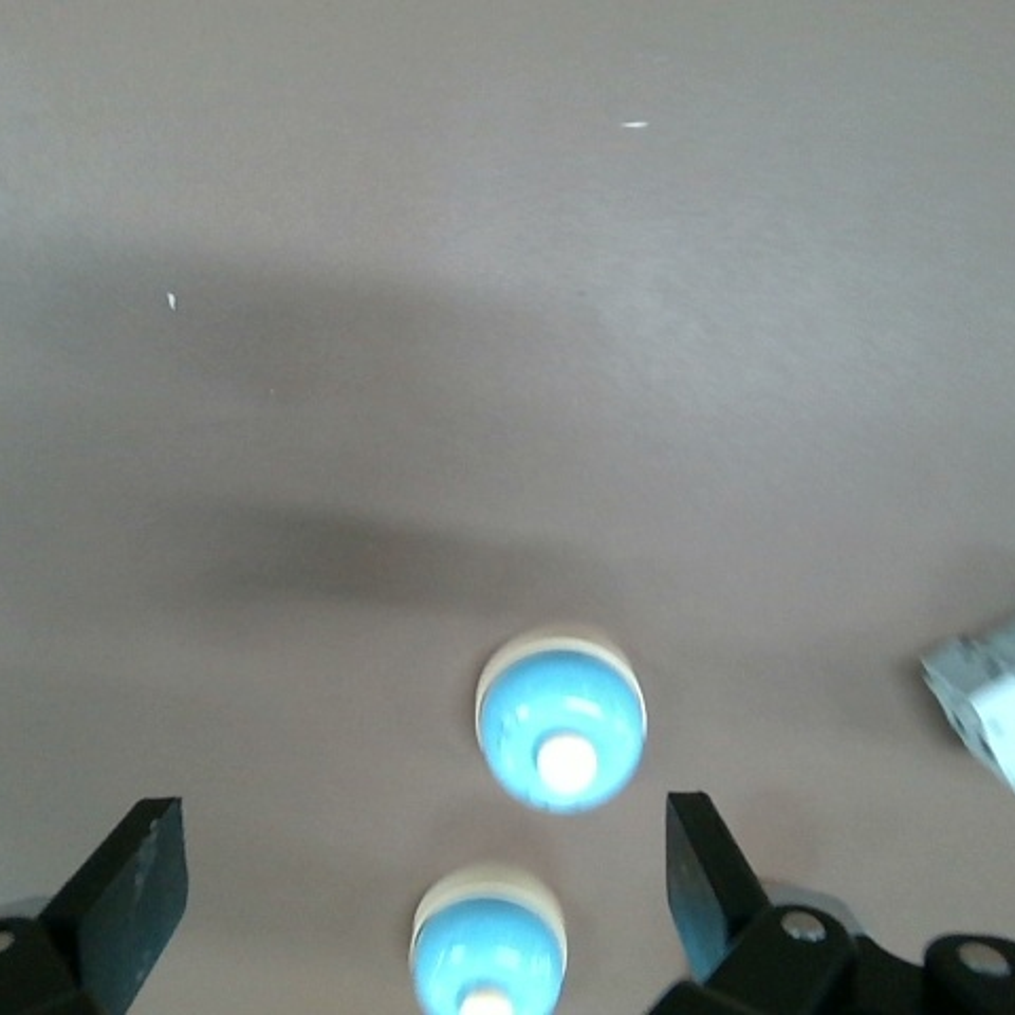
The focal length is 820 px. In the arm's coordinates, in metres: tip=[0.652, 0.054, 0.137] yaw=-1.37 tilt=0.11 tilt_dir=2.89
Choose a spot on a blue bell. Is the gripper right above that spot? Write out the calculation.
Blue bell: pixel (487, 952)
Spot straight below the gripper: (463, 590)
Gap right in the image ≈ 0.007 m
Gap up in the image ≈ -0.134 m
Image right, in the arm's axes = (cos(yaw), sin(yaw)) = (cos(-1.37), sin(-1.37)) = (0.199, -0.980)
Image up, in the arm's axes = (-sin(yaw), cos(yaw)) = (0.980, 0.199)
Move = gap right × image right + gap up × image up = 0.007 × (0.199, -0.980) + (-0.134) × (0.980, 0.199) = (-0.130, -0.034) m
New position = tip + move = (0.652, 0.054) + (-0.130, -0.034) = (0.522, 0.020) m
Distance to move = √((-0.130)² + (-0.034)²) = 0.134 m
Lined up (within 0.02 m)? 0.134 ≥ 0.02, so no
